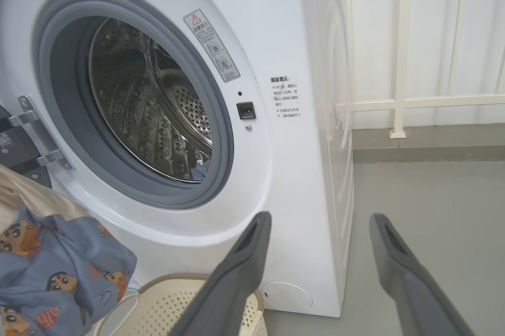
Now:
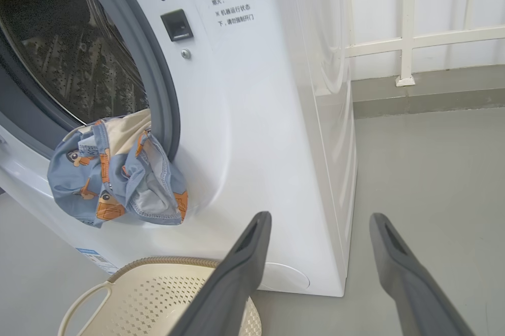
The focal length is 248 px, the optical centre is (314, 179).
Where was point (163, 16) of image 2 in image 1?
[237, 104]
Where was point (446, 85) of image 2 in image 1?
[433, 140]
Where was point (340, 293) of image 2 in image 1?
[338, 314]
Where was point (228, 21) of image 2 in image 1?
[284, 115]
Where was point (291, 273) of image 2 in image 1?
[298, 292]
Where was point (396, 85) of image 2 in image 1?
[389, 137]
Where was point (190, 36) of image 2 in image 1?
[253, 117]
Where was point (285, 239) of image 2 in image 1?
[297, 261]
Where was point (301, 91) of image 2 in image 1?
[323, 156]
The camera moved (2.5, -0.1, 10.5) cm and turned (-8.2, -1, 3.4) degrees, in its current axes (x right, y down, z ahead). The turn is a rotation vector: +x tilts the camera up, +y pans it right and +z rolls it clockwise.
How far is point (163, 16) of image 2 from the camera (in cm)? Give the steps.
In image 1: (237, 104)
Lens distortion: too large to triangulate
Estimated depth ≈ 19.4 cm
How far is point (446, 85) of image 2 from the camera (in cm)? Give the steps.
In image 1: (433, 140)
Lens distortion: small
Corrected for the turn = (433, 140) rotated by (8.2, 1, -3.4) degrees = (439, 94)
Shift in y = 94 − 85 = 9 px, too small to triangulate
Estimated depth ≈ 84.0 cm
